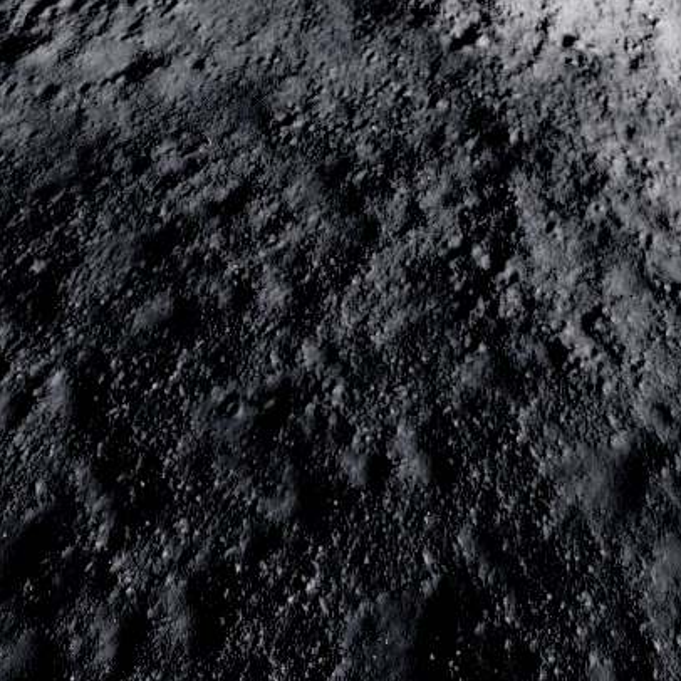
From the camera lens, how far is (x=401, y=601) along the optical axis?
23.5 ft

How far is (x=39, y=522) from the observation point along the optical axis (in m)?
7.41

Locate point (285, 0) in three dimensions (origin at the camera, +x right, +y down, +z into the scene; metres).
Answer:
(-1.57, -9.28, 16.08)

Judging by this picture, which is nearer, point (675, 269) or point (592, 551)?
point (592, 551)

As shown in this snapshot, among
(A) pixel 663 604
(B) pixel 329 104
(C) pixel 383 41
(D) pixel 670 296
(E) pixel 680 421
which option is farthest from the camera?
(C) pixel 383 41

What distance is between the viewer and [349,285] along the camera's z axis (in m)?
10.4

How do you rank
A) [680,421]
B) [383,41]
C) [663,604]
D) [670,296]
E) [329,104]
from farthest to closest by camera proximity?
[383,41] > [329,104] > [670,296] > [680,421] > [663,604]

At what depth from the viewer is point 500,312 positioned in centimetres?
1039

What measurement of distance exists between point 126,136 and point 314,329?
252 inches

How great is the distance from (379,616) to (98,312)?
6954mm

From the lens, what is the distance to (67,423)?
8.33 metres

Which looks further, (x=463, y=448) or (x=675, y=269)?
(x=675, y=269)

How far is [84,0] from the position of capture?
14.7 m

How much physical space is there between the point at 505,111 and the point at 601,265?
523 cm

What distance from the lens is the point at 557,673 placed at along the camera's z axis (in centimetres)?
676

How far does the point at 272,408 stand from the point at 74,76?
9757 millimetres

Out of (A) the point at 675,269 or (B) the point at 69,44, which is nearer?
(A) the point at 675,269

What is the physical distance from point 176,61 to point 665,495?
45.9 ft

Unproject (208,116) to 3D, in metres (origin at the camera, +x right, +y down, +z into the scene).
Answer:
(-3.03, -4.99, 12.78)

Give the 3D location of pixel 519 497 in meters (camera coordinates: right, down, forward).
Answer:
(2.76, 2.47, 8.21)

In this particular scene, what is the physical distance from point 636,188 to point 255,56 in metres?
9.75

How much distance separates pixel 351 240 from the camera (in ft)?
36.3

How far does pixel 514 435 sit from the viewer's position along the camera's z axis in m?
8.86
